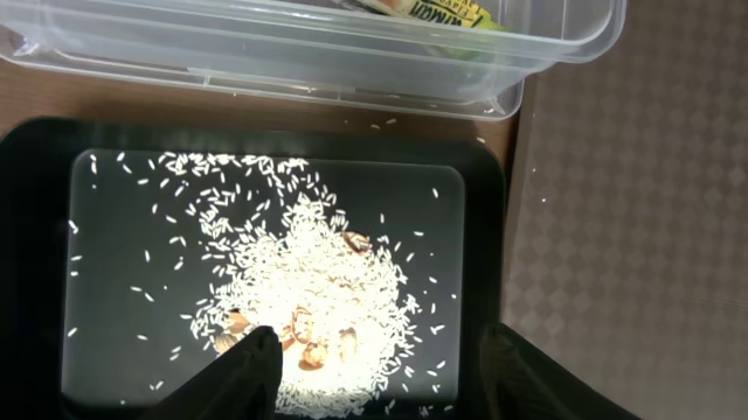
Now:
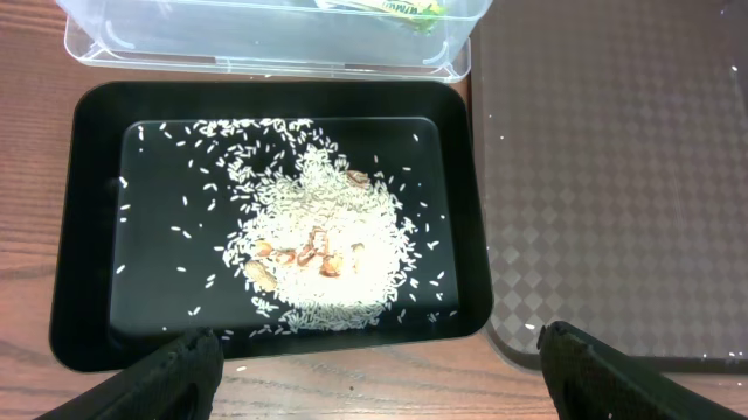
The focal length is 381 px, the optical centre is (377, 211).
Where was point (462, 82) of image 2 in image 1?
[506, 121]
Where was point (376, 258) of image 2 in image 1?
[368, 343]
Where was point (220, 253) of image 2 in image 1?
[187, 322]
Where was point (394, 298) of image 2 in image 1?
[383, 386]
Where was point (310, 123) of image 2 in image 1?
[304, 164]
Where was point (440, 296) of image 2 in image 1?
[436, 388]
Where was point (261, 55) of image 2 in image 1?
[245, 71]
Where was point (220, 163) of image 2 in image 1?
[190, 211]
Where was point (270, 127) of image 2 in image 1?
[254, 167]
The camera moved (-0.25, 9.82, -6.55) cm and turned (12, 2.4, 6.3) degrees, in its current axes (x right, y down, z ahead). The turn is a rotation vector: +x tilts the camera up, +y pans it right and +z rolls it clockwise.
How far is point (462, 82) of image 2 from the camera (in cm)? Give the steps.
In image 1: (506, 121)
Lens distortion: small
Without the rotation = (506, 121) rotated by (-12, -2.4, -6.3) degrees = (479, 191)
Shift in y = 191 - 82 = 109 px
Pixels from centre = 191 - 211 = -20 px
Depth = (focal length * move down - pixels from centre * move ahead) / shift = (381 * 9.82 - (-20) * (-6.55)) / 109 = (3741.42 - 131) / 109 = 3610.42 / 109 = 33.1 cm
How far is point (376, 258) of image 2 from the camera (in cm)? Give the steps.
In image 1: (368, 343)
Lens distortion: small
Without the rotation = (368, 343) rotated by (-12, -2.4, -6.3) degrees = (371, 442)
Shift in y = 442 - 258 = 184 px
Pixels from centre = 442 - 211 = 231 px
Depth = (focal length * move down - pixels from centre * move ahead) / shift = (381 * 9.82 - 231 * (-6.55)) / 184 = (3741.42 - (-1513.05)) / 184 = 5254.47 / 184 = 28.6 cm
